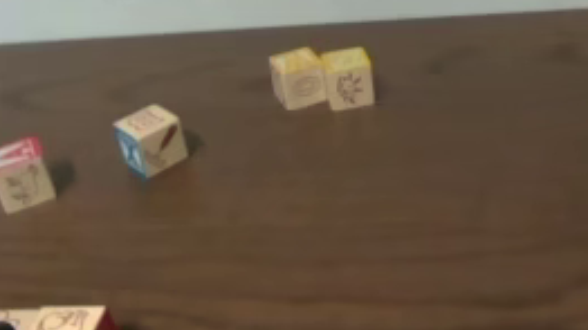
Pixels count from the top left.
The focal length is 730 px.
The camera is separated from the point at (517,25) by 22 in.
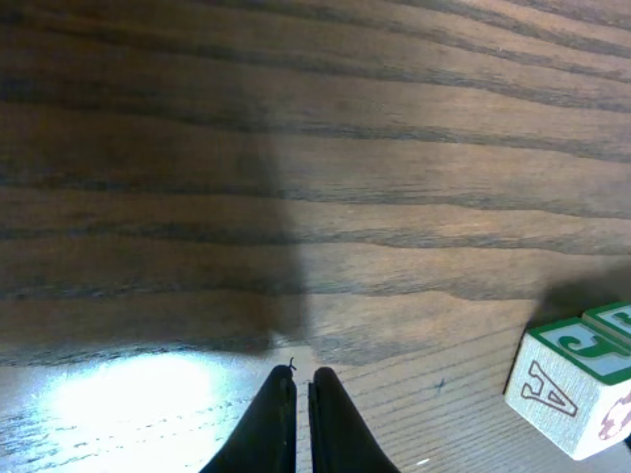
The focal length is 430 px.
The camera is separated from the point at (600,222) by 6 in.
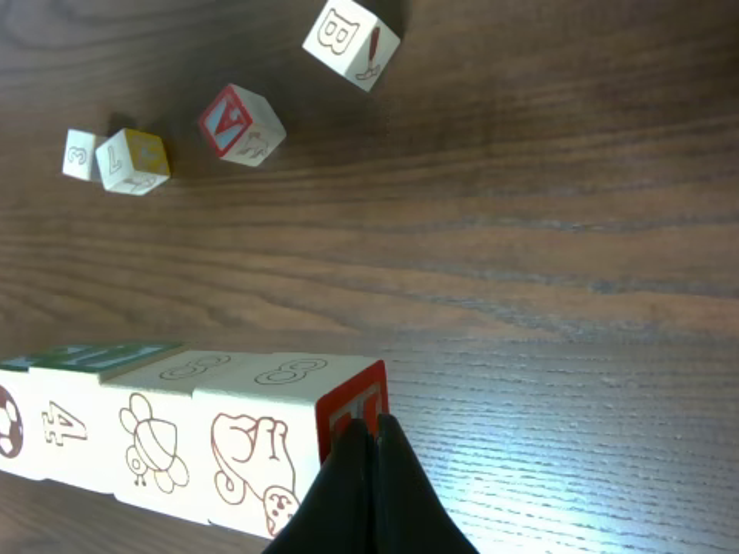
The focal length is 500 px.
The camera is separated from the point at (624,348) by 8 in.
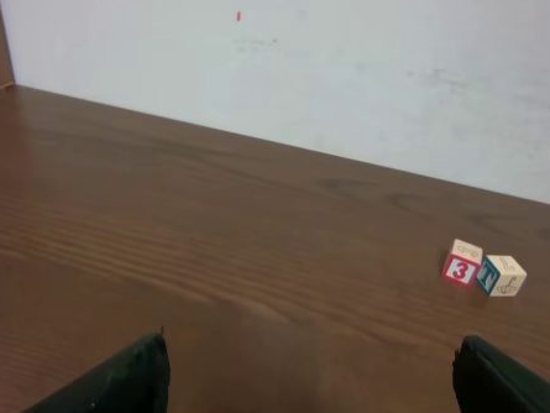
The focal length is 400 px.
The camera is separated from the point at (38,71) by 26 in.
